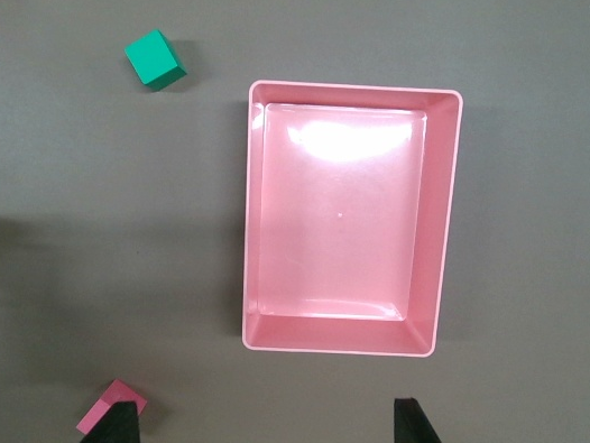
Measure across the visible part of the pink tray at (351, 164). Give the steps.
Physical size: about 32.5 cm
Edges: (343, 351), (356, 87)
Size in pixels = sqrt((356 - 343)^2 + (351 - 87)^2) = 264 px
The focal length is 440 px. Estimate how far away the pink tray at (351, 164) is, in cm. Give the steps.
Distance from the camera = focal length * physical size / size in pixels = 440 * 32.5 / 264 = 54.2 cm
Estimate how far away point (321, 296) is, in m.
0.63
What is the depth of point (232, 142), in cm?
59.0
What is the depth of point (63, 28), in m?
0.56
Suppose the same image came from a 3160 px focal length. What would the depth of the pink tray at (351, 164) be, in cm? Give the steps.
Distance from the camera = focal length * physical size / size in pixels = 3160 * 32.5 / 264 = 389.0 cm
